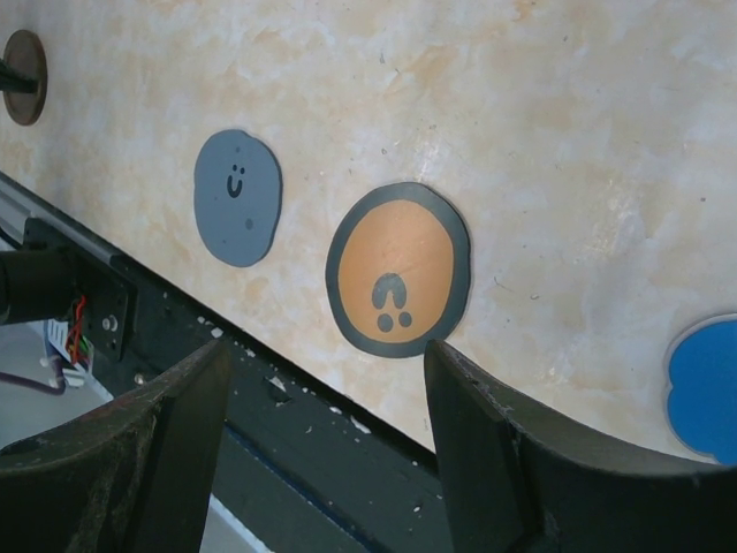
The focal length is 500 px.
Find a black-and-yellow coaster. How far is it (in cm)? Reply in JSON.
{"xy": [399, 273], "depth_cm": 25.2}
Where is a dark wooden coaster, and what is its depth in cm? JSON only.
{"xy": [22, 51], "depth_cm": 49.0}
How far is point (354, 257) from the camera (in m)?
0.269
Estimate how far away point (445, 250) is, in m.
0.236
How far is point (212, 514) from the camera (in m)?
0.358
